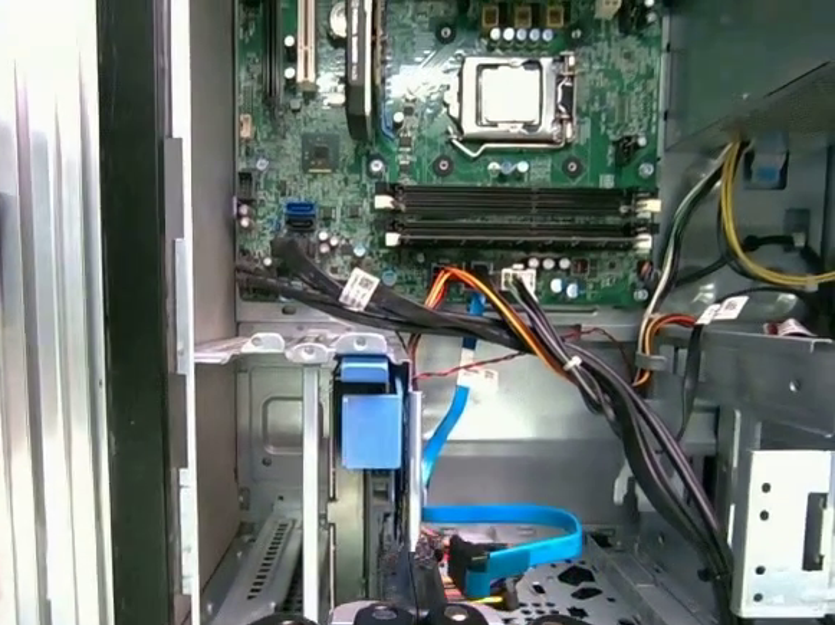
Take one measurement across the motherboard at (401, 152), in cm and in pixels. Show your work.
Actual size ≈ 24.2 cm
Opposite edges: (239, 151), (658, 154)
Apparent size = √((658 - 239)² + (154 - 151)²) = 419 px
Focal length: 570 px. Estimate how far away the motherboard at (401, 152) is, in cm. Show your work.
Depth = focal length · actual size / apparent size = 570 · 24.2 / 419 = 32.9 cm
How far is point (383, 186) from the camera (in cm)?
31.2
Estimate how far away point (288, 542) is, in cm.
31.5
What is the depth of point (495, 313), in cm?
31.0
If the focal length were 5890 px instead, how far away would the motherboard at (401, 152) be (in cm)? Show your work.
Depth = focal length · actual size / apparent size = 5890 · 24.2 / 419 = 340.2 cm
